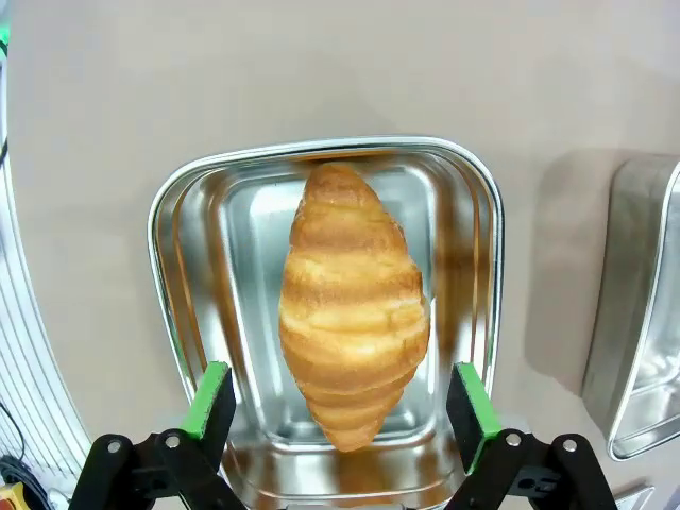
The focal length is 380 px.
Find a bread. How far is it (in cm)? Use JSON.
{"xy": [353, 303], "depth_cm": 14.7}
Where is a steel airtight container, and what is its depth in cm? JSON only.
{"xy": [182, 244], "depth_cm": 14.8}
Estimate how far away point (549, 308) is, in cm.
19.6
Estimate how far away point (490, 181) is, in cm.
12.1
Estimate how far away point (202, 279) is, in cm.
16.7
